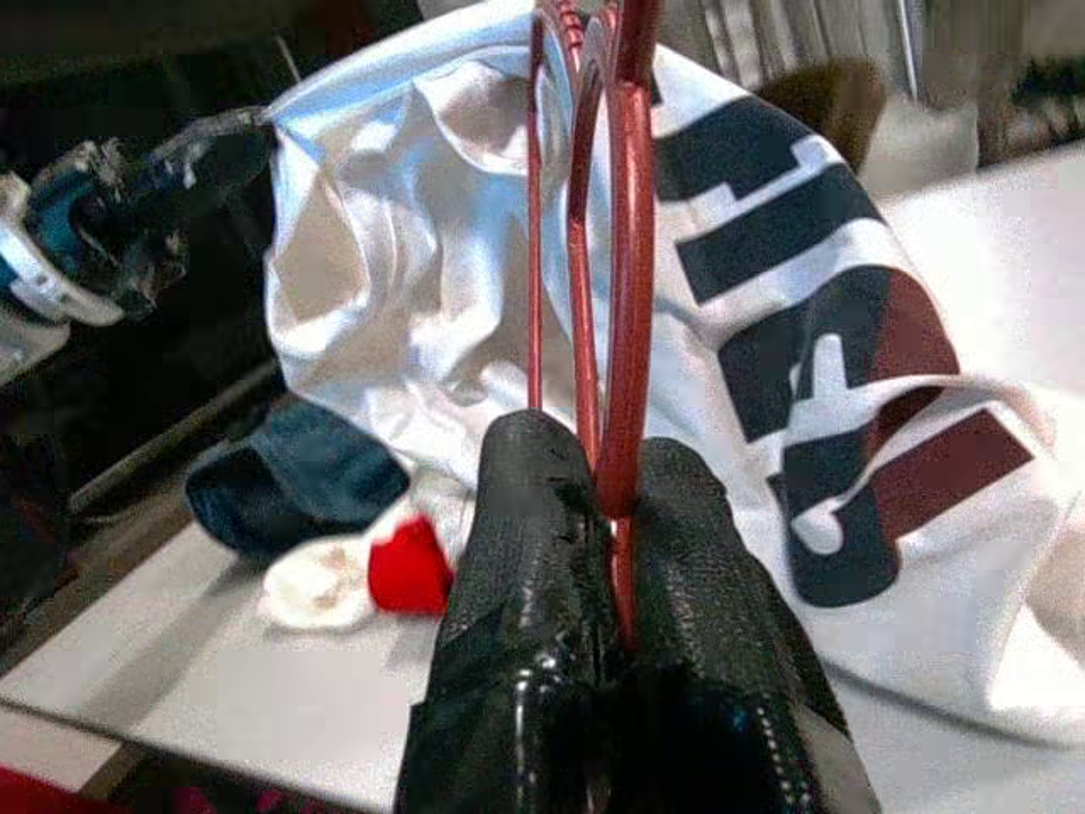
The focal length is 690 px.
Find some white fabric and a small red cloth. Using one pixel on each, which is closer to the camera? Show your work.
White fabric: pixel (397, 258), depth ≈ 28.2 cm
Small red cloth: pixel (409, 567), depth ≈ 38.3 cm
Comparison: 28.2 < 38.3
Answer: white fabric
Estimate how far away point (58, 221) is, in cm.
32.6
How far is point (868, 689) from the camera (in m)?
0.228
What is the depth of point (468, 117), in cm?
23.4
